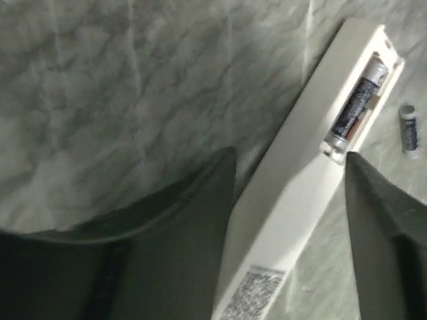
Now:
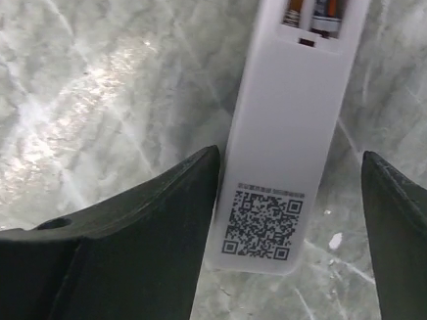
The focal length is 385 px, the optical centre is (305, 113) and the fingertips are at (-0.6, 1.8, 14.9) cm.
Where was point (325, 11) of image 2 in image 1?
[345, 134]
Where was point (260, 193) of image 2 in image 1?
[261, 273]
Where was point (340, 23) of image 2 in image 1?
[348, 144]
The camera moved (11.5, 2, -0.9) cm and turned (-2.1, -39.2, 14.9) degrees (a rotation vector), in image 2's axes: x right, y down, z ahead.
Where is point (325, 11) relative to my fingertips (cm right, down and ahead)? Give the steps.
Same point in image 1: (345, 134)
Lens distortion: small
With the camera's turn undone = (345, 134) rotated by (2.1, 39.2, -14.9) degrees = (692, 64)
Parallax in x = 692 - 325 = 367 px
Pixels from centre = 692 - 305 = 387 px
Depth = (focal length · move right - pixels from centre · move ahead) / parallax = (385 · 11.5 - 387 · (-0.9)) / 367 = (4427.5 - (-348.3)) / 367 = 4775.8 / 367 = 13.0 cm
Right of the camera = (x - centre x) · depth / focal length = (325 - 305) · 13.0 / 385 = 0.7 cm
Down from the camera = (y - centre y) · depth / focal length = (11 - 113) · 13.0 / 385 = -3.4 cm
Offset = (right, down, depth) - fingertips = (0.7, -3.4, 13.0) - (-0.6, 1.8, 14.9) = (1.3, -5.2, -1.9) cm
Between the fingers? no
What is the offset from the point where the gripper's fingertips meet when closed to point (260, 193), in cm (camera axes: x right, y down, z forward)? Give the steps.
Same point in image 1: (261, 273)
Lens distortion: small
With the camera's turn undone = (261, 273) rotated by (2.1, 39.2, -14.9) degrees = (603, 257)
Parallax in x = 603 - 260 = 343 px
Pixels from centre = 603 - 305 = 298 px
Depth = (focal length · move right - pixels from centre · move ahead) / parallax = (385 · 11.5 - 298 · (-0.9)) / 343 = (4427.5 - (-268.2)) / 343 = 4695.7 / 343 = 13.7 cm
Right of the camera = (x - centre x) · depth / focal length = (260 - 305) · 13.7 / 385 = -1.6 cm
Down from the camera = (y - centre y) · depth / focal length = (193 - 113) · 13.7 / 385 = 2.8 cm
Offset = (right, down, depth) - fingertips = (-1.6, 2.8, 13.7) - (-0.6, 1.8, 14.9) = (-1.0, 1.0, -1.2) cm
Between the fingers? yes
